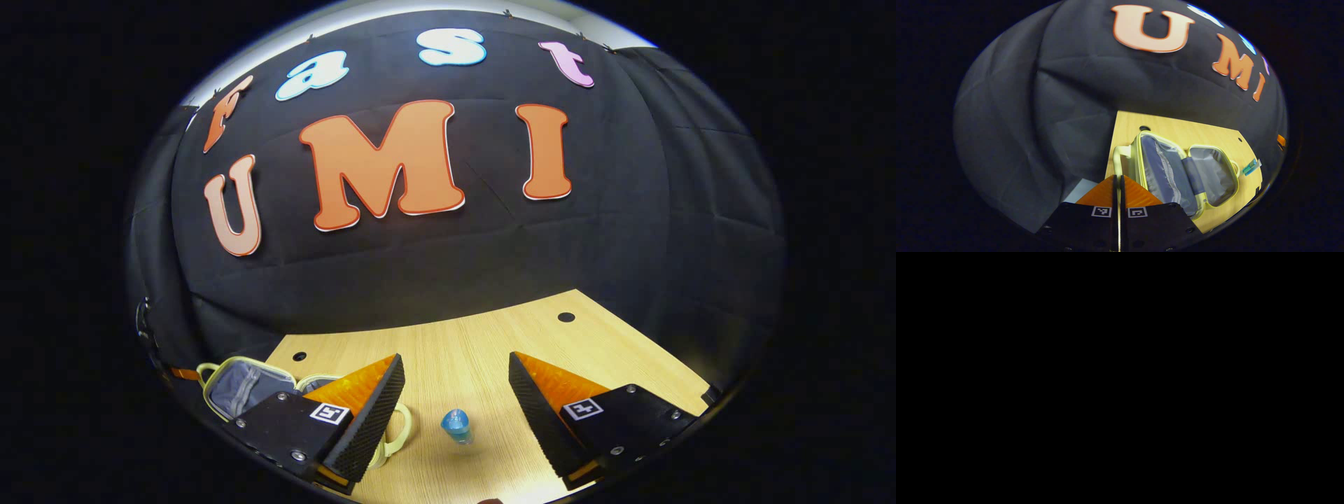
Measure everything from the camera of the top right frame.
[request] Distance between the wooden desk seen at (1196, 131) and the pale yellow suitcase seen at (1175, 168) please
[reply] I'd say 39.8 cm.
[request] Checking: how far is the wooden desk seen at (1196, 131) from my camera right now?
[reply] Close to 55.3 cm.
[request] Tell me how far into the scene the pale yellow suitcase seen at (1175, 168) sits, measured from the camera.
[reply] Maybe 29.6 cm.
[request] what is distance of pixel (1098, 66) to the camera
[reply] Pixel (1098, 66) sits about 41.7 cm away.
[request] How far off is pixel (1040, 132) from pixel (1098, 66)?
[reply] 50.5 cm or so.
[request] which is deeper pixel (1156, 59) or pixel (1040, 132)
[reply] Pixel (1040, 132) is further away.
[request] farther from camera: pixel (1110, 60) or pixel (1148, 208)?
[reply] My answer is pixel (1110, 60).
